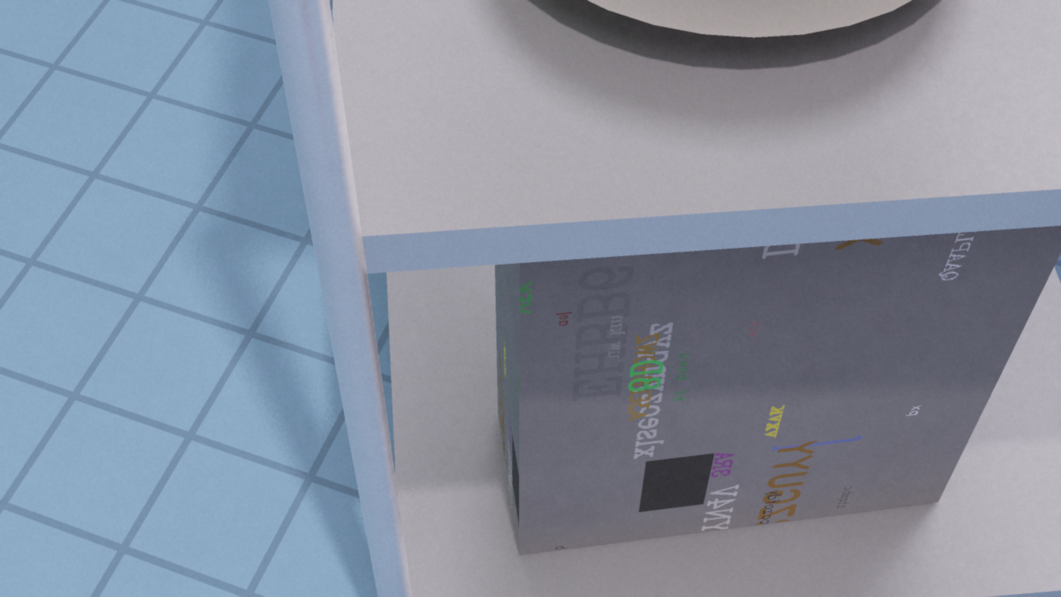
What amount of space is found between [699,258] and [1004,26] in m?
0.105

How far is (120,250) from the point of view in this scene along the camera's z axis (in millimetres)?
677

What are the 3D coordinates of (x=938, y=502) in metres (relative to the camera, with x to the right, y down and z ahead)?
(0.163, 0.082, 0.587)

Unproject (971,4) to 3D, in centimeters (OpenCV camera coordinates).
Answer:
(12.0, -8.0, 39.8)

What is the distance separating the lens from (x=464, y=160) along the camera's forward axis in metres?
0.364

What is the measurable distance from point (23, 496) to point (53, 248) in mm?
129

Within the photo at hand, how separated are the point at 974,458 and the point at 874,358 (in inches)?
5.33

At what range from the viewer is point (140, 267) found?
67.1 cm

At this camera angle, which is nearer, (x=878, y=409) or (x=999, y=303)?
(x=999, y=303)

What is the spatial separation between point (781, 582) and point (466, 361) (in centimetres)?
16.0

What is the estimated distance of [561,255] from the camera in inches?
14.29

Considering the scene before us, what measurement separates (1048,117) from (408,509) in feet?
1.002

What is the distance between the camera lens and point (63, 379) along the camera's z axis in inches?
25.00

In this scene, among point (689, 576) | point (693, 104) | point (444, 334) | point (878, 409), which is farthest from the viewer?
point (444, 334)

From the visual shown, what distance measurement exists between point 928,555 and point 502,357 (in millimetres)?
186

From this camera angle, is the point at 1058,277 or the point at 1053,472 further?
the point at 1058,277

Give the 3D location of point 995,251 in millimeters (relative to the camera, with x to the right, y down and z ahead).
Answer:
(142, -14, 448)

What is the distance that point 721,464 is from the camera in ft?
1.754

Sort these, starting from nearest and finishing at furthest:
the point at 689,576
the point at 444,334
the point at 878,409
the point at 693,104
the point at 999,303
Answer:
1. the point at 693,104
2. the point at 999,303
3. the point at 878,409
4. the point at 689,576
5. the point at 444,334

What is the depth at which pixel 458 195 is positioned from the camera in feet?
1.172

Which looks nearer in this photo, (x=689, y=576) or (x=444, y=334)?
(x=689, y=576)

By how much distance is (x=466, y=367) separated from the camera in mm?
623

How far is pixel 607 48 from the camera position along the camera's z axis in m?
0.387
